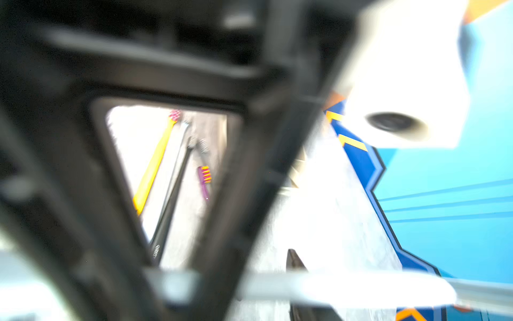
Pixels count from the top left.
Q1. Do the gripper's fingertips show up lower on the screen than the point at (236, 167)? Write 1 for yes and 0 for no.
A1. 1

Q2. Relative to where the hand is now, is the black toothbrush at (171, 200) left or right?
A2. Left

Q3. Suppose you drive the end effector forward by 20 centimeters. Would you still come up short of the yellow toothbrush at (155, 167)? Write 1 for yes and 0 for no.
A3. 0

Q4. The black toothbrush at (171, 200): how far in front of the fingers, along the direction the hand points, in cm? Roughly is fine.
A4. Around 12 centimeters

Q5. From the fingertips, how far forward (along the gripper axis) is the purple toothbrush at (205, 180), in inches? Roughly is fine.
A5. Around 6 inches

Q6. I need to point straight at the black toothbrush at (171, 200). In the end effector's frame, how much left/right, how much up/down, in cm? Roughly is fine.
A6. Left: 10 centimeters, then down: 6 centimeters

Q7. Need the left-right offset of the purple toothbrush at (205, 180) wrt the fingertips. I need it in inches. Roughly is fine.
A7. Left: 3 inches

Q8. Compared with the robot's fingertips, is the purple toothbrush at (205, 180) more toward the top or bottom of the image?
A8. Top

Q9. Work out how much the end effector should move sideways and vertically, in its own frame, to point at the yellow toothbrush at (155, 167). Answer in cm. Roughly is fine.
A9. Left: 13 centimeters, then down: 3 centimeters

